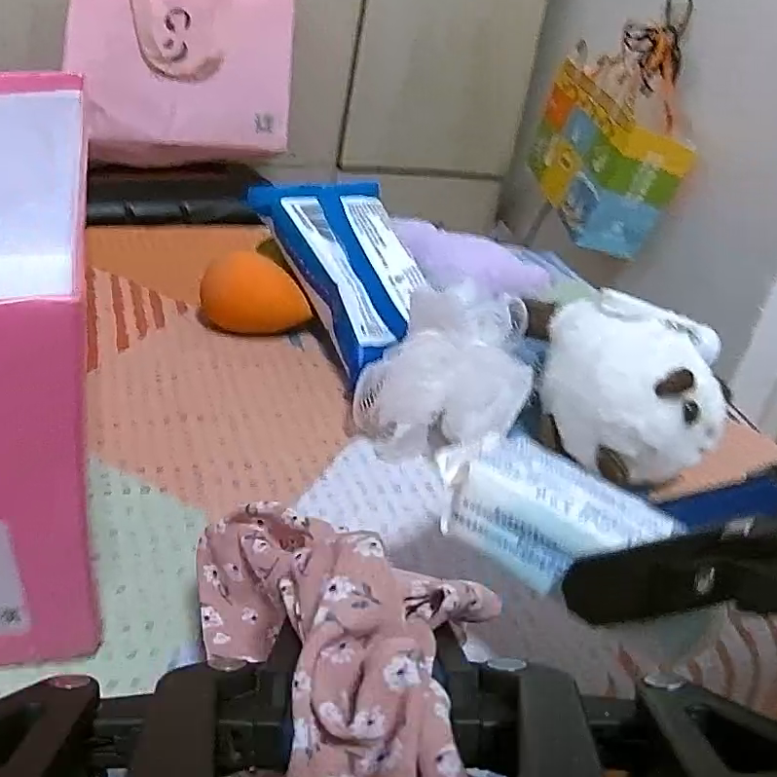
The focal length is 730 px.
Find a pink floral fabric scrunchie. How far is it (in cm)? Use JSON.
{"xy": [351, 642], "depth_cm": 11.7}
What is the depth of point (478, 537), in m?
0.190
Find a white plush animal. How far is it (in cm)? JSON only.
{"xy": [634, 397], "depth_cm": 27.3}
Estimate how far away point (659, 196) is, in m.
0.888
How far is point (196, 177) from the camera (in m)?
0.935
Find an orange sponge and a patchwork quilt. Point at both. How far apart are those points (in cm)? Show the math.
Orange sponge: pixel (250, 294), depth ≈ 33.4 cm
Patchwork quilt: pixel (196, 408), depth ≈ 29.6 cm
Offset across the image ≈ 5.9 cm
Depth offset = 33.4 − 29.6 = 3.8 cm
Distance = √(offset across the image² + depth offset²) = √(5.9² + 3.8²) = 7.0 cm
